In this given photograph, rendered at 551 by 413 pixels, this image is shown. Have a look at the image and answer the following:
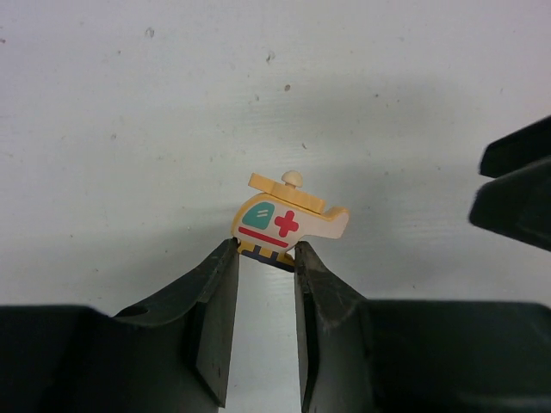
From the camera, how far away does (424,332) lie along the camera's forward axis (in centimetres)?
3.2

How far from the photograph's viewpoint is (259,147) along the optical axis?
23.0cm

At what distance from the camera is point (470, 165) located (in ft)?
0.80

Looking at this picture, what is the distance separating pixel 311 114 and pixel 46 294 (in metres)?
0.21

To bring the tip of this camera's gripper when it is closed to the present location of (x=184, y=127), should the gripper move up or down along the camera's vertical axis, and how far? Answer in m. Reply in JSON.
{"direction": "up", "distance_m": 0.073}

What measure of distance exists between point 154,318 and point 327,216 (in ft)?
0.28

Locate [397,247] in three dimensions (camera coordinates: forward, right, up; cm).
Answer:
(23.1, 8.2, -2.5)

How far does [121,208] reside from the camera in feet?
0.70

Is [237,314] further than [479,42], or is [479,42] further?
[479,42]

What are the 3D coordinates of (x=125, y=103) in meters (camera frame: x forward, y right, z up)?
(0.224, -0.102, 0.072)

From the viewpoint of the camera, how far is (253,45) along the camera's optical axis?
24.0 cm

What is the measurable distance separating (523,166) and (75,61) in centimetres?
26.3

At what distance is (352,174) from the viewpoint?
0.23 metres

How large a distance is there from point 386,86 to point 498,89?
9.1 cm

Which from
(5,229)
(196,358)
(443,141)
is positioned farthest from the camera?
(443,141)

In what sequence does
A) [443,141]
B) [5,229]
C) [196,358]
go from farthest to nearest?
[443,141] → [5,229] → [196,358]

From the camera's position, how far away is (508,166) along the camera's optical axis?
5.02 inches

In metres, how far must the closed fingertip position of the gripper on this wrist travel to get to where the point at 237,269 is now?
0.02

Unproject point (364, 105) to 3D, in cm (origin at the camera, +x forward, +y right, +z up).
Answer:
(24.2, 6.3, 7.6)

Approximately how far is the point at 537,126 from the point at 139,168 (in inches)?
8.22

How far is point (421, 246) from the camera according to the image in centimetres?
23.3

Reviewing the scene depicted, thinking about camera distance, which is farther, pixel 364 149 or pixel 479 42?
pixel 479 42

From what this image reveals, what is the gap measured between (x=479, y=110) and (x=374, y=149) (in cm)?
9.0

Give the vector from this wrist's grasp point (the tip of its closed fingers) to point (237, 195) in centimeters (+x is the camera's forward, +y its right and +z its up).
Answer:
(7.4, -2.1, 2.7)

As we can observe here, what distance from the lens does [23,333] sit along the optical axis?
33 millimetres

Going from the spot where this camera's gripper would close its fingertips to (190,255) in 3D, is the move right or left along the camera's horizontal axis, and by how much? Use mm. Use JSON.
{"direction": "left", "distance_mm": 50}

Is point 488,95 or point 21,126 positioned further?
point 488,95
